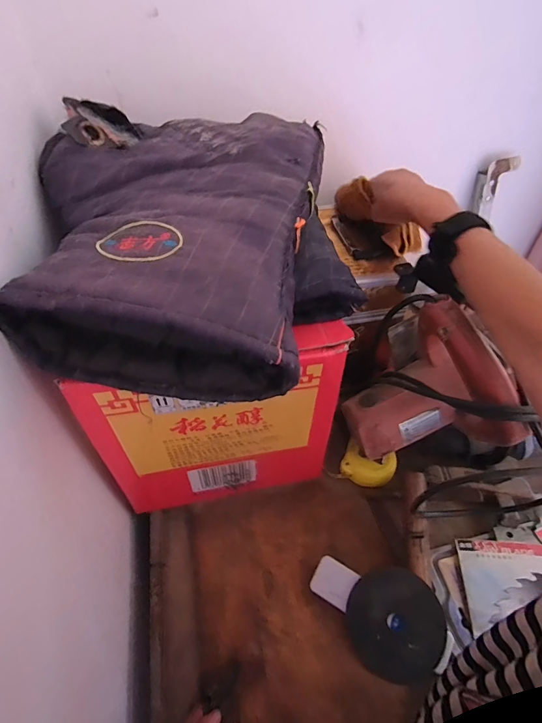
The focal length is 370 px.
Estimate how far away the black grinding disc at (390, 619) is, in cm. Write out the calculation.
Opposite edges: (396, 568), (396, 684)
Physical size ~ 11.8 cm
Size in the image = 684 - 568 = 116 px
Depth = focal length * physical size / size in the image = 370 * 11.8 / 116 = 37.6 cm
